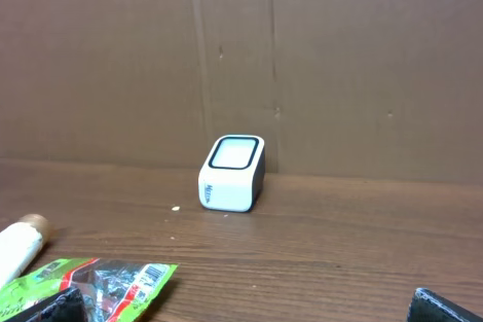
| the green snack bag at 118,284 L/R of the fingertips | left |
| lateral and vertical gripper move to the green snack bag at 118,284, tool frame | left: 0.135 m, then down: 0.172 m |
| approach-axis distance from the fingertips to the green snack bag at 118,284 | 0.203 m |
